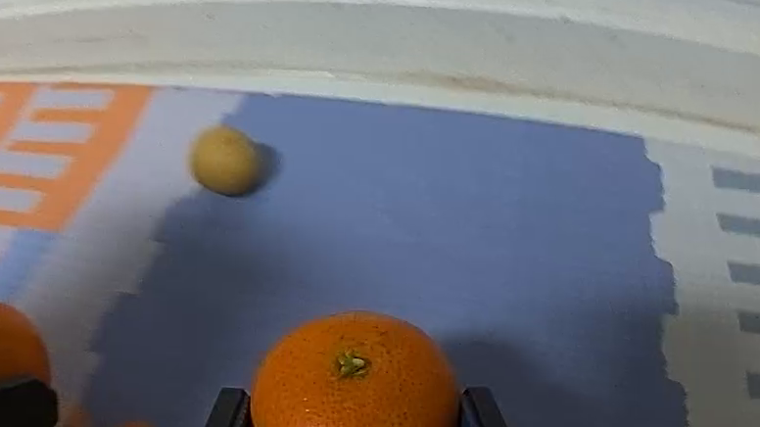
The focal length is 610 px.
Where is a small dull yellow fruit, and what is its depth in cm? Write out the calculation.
Pixel: (227, 162)
Edges: (191, 149), (262, 172)
Size in the image = sqrt((262 - 191)**2 + (172 - 149)**2) = 75 px
Actual size ~ 3.1 cm
Distance from the camera = focal length * actual size / size in the image = 610 * 3.1 / 75 = 25.2 cm
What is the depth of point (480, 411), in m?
0.104
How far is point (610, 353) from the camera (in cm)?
18.0
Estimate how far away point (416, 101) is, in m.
0.275
